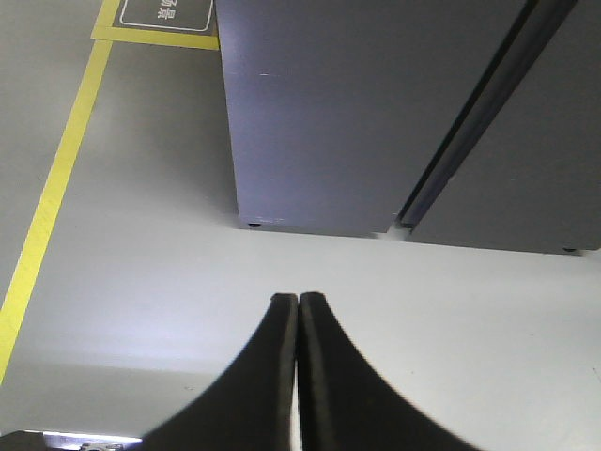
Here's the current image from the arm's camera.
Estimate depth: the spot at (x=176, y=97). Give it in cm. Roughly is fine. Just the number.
135

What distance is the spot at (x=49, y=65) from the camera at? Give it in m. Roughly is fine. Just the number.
1.41

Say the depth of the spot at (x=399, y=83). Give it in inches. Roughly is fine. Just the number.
27

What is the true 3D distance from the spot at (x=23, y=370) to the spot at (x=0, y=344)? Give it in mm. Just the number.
87

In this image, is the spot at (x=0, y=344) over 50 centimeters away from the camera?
yes

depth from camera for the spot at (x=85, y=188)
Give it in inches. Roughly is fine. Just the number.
48

